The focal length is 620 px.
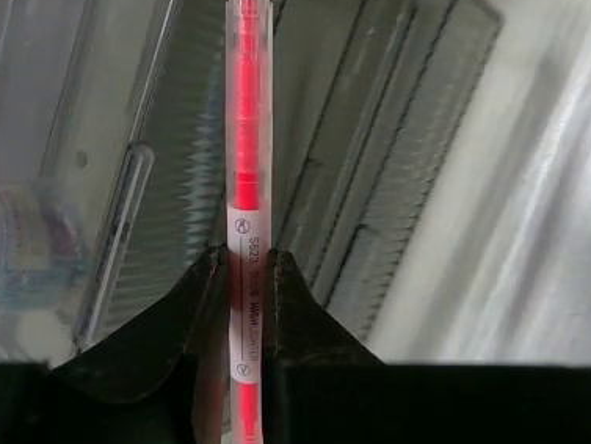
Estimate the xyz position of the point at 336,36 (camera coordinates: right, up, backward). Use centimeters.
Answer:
(1.7, 7.9, -25.9)

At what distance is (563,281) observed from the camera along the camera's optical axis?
27.1 cm

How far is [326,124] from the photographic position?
0.28 metres

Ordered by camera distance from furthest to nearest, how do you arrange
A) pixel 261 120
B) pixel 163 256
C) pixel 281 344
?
pixel 163 256 > pixel 261 120 > pixel 281 344

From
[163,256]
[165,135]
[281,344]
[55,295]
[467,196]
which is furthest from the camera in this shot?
[467,196]

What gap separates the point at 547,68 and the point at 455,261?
0.10m

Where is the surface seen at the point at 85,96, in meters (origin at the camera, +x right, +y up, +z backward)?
(-0.105, 0.062, -0.300)

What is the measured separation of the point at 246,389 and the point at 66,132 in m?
0.21

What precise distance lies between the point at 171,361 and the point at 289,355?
16mm

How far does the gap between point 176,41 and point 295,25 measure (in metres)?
0.07

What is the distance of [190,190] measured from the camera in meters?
0.22

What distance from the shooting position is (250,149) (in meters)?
0.13

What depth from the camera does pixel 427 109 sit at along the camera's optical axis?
207mm

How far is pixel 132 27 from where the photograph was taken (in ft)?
0.98

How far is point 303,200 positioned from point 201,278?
6.76 inches

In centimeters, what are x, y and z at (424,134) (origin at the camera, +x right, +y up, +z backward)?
(4.4, 3.1, -21.4)

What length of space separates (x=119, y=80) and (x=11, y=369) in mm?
282

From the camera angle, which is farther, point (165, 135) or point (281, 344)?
point (165, 135)

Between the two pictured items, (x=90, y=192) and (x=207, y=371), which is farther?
(x=90, y=192)

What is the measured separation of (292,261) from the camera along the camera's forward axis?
13.4 cm

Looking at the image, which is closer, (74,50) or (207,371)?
(207,371)

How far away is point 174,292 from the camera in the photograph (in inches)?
4.38

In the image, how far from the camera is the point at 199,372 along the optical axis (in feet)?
0.30
